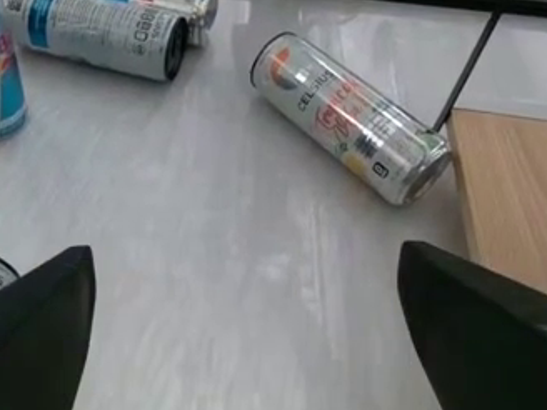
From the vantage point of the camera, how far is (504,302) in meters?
0.084

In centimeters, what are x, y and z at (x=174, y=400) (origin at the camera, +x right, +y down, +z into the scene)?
(-5.6, 10.8, 29.8)

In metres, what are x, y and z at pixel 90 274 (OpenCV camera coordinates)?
(-0.035, 0.013, 0.099)

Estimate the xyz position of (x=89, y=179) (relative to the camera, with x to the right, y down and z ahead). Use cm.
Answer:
(-13.5, -1.9, 38.2)

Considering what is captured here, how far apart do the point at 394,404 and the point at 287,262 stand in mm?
104

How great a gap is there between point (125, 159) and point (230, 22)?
205 mm

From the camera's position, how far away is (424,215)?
407mm

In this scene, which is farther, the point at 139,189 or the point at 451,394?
the point at 139,189

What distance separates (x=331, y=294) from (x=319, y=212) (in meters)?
0.065

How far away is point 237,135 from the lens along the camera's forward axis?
1.414ft

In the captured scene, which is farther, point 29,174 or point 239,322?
point 29,174

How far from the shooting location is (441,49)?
21.34 inches

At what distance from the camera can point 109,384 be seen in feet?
0.972

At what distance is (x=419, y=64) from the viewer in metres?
0.522

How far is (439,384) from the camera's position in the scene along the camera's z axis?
98 millimetres

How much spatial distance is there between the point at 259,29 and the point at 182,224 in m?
0.245

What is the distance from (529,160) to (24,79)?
1.297ft

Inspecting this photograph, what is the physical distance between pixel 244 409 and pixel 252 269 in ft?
0.296

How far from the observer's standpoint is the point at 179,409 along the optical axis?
29.5 cm

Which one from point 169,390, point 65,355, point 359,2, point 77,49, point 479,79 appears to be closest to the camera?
point 65,355

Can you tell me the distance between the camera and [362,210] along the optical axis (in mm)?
402

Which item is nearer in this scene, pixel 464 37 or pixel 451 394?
pixel 451 394

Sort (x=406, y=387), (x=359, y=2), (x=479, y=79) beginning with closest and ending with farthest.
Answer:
(x=406, y=387) → (x=479, y=79) → (x=359, y=2)
